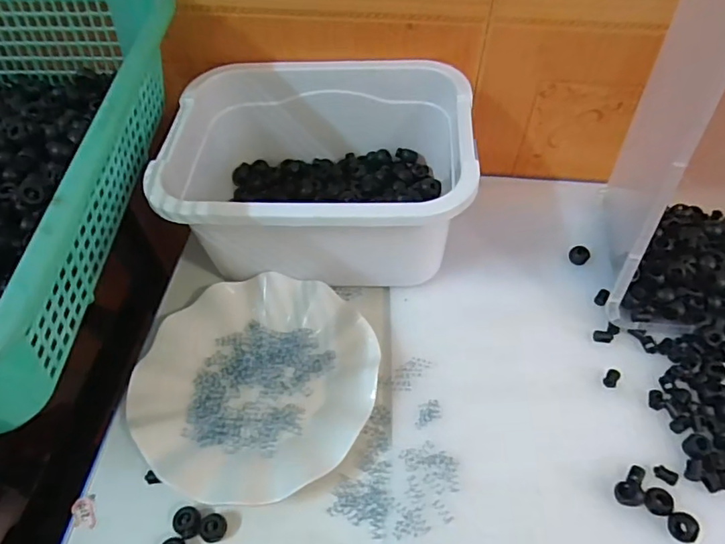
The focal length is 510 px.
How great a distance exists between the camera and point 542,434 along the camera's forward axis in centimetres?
37.3

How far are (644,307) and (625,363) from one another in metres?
0.048

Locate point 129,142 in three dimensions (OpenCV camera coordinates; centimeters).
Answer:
(-17.5, -9.7, 38.0)

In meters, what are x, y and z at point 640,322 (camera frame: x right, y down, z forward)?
(0.233, 0.042, 0.424)

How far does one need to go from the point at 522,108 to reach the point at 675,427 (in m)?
0.309

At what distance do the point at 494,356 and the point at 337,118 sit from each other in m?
0.274

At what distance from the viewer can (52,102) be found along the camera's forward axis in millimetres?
426

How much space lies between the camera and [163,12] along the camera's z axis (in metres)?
0.395

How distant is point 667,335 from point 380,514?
0.274 m

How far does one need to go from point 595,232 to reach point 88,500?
0.482 m

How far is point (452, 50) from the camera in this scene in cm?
45.6

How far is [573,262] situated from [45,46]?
51.7 centimetres

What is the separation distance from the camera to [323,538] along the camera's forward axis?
1.124 feet

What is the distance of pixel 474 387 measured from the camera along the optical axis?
15.60 inches

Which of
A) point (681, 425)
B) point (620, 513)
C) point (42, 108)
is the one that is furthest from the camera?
point (42, 108)

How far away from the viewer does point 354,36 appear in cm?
45.8

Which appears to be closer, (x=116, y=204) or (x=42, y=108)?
(x=116, y=204)

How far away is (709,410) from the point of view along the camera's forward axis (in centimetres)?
37.9

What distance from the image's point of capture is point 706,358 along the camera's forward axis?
0.402 meters

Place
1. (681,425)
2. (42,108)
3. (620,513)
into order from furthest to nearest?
(42,108)
(681,425)
(620,513)

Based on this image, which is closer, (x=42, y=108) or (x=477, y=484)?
(x=477, y=484)

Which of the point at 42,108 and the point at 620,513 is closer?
the point at 620,513

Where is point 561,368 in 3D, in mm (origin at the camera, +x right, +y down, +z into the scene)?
(159, 78, 406)
